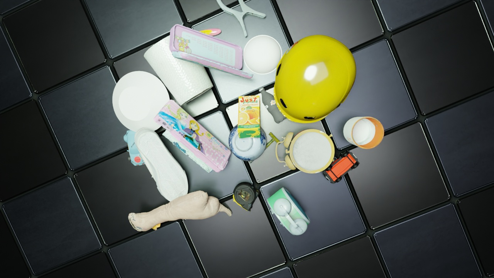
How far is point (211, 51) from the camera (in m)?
0.881
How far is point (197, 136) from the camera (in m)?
0.939
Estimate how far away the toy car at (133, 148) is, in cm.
103.0
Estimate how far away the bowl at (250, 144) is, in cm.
98.8
